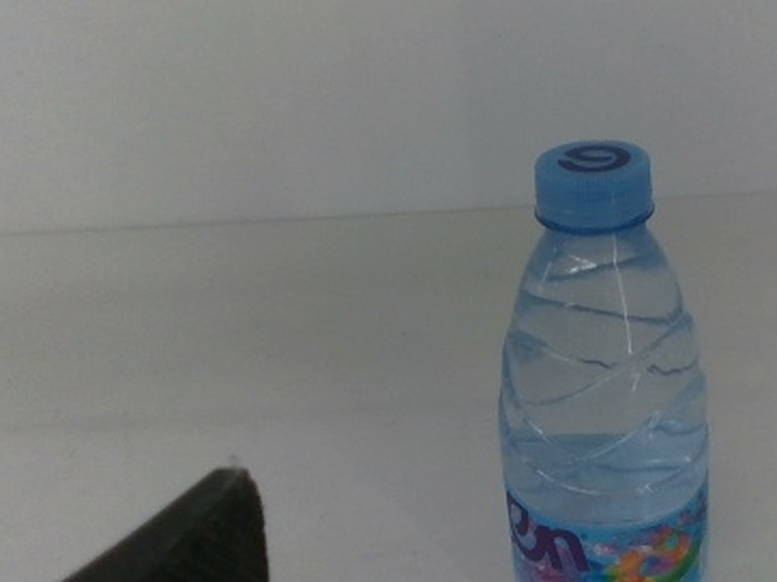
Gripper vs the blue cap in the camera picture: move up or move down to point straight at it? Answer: up
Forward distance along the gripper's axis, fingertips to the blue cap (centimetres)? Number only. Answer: 14.3
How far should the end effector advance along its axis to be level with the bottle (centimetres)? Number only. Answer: 14.0
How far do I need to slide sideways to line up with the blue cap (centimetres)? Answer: 1.4 right
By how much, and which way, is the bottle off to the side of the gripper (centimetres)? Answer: 1.8 right
